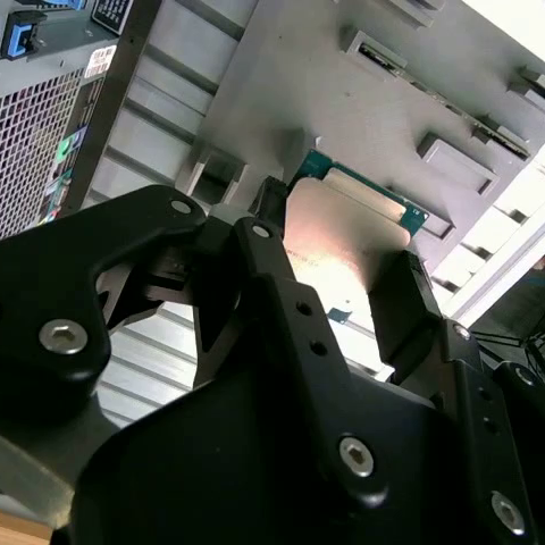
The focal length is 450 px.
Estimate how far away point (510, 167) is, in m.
0.328
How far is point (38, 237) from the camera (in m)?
0.080
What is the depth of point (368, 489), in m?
0.061
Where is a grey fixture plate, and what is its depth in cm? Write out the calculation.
Position in the image: (291, 80)
Endpoints: (231, 64), (521, 161)
Apparent size = sqrt((521 - 231)**2 + (161 - 64)**2) = 306 px
True size ~ 20.6 cm
Distance = focal length * true size / apparent size = 450 * 20.6 / 306 = 30.3 cm
